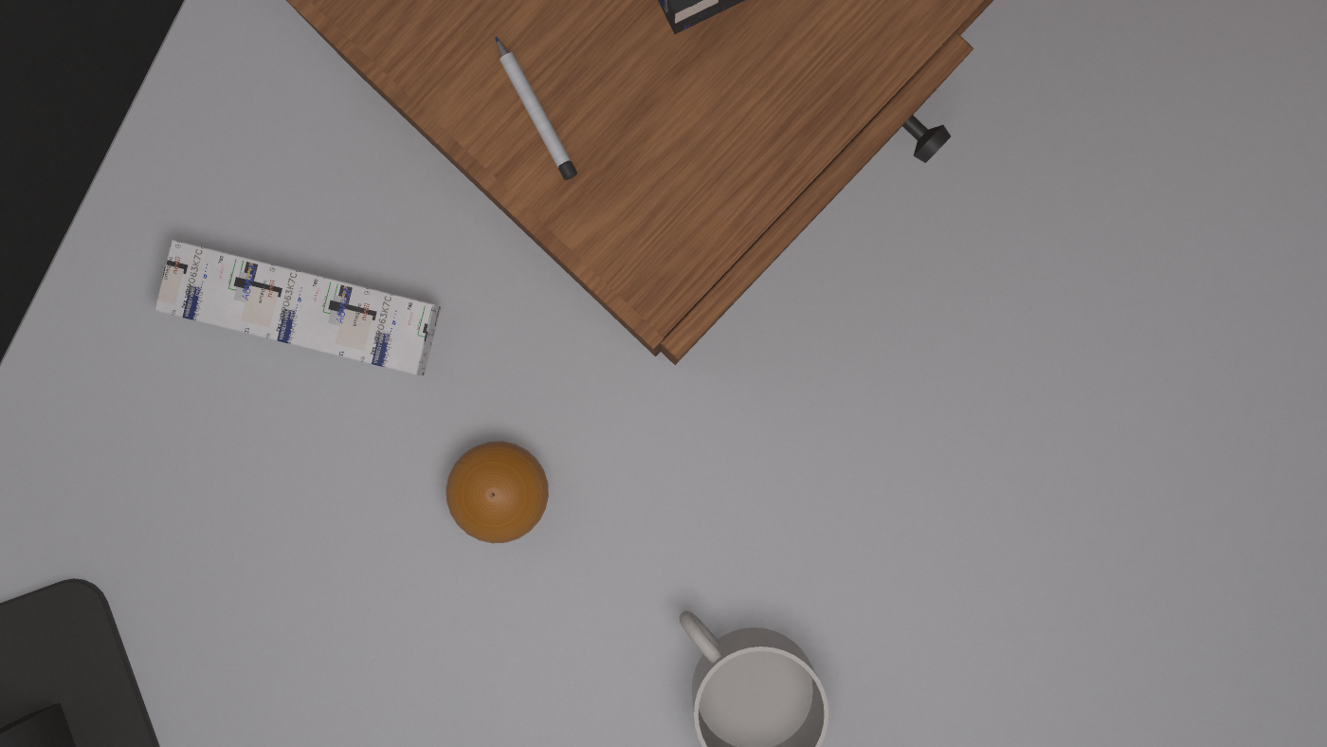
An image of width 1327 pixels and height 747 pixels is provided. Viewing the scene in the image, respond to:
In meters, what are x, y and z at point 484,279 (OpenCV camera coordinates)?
(-0.130, -0.069, 1.285)

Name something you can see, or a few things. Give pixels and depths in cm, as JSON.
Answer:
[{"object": "mug", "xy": [754, 689], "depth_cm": 127.9}]

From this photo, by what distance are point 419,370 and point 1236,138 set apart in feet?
2.024

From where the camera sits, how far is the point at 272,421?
1285 mm

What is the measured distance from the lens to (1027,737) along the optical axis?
1.283m

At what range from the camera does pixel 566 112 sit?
101.5cm

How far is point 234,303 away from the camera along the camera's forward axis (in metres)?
1.246

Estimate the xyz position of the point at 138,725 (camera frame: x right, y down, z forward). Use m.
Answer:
(-0.379, 0.255, 1.273)

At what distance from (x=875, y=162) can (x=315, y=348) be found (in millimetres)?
426

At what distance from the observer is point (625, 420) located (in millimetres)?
1285

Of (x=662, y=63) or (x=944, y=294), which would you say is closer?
(x=662, y=63)

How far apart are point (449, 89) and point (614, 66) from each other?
0.096 metres

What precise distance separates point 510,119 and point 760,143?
0.475 ft

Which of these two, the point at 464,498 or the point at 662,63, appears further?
the point at 464,498

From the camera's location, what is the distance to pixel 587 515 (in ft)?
4.213

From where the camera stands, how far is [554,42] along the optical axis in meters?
1.015

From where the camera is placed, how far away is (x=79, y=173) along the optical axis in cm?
212.3

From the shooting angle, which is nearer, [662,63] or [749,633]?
[662,63]
